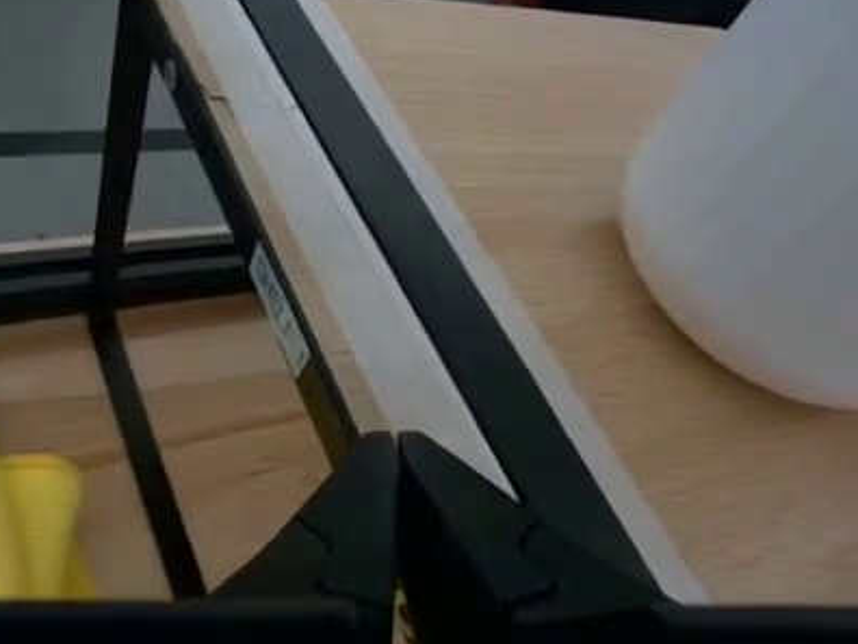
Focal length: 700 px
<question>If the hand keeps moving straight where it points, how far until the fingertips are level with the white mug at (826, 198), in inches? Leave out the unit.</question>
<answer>1.6</answer>
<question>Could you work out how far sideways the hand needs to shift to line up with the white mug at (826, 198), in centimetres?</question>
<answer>right by 8.4</answer>
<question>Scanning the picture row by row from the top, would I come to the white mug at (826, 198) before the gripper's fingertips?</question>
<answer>yes</answer>
